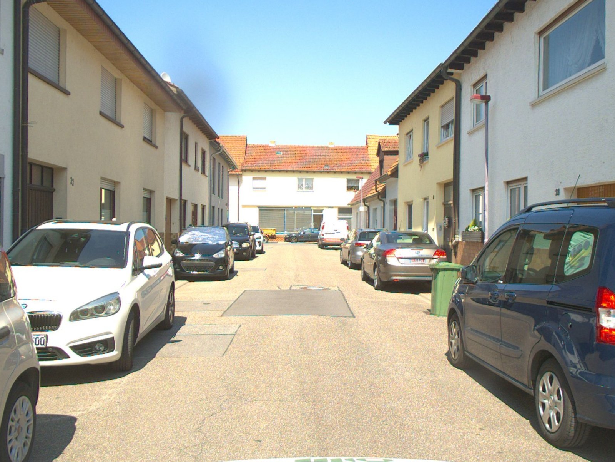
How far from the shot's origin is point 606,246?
13.8 ft

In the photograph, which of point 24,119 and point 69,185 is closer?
point 24,119

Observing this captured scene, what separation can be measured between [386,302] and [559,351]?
8287 millimetres

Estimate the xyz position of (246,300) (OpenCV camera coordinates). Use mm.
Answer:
(-1245, 1355, 12774)

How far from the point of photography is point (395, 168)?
2901 cm

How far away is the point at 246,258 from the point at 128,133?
11.4 m

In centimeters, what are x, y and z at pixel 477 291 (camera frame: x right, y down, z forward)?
(174, 59, 633)

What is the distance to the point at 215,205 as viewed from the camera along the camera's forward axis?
39282mm

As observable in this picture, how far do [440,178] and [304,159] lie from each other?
4066cm

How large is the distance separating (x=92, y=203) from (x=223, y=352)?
8395mm

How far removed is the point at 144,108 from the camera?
19.9 metres

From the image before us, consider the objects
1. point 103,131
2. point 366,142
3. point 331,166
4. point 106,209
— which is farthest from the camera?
point 366,142

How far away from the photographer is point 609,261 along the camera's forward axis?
13.4 feet

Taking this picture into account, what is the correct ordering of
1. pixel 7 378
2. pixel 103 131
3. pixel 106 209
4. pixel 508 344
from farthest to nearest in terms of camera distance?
pixel 106 209 → pixel 103 131 → pixel 508 344 → pixel 7 378

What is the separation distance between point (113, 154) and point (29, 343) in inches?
519

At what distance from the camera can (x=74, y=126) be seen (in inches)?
530

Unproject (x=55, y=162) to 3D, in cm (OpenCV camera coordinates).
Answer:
(-505, -131, 1243)

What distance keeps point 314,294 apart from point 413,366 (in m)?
6.97

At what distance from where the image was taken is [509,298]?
18.2 feet

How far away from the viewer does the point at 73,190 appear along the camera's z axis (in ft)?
44.4

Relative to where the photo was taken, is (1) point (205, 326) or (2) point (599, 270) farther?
(1) point (205, 326)

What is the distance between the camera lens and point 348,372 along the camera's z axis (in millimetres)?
6488
